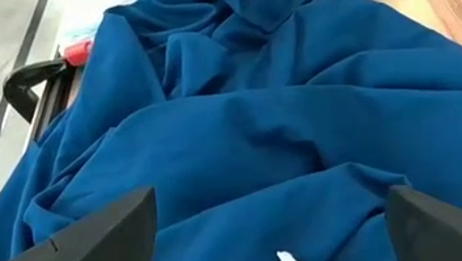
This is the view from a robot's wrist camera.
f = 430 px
tool tip to the blue cloth at (258,112)	15.9cm.
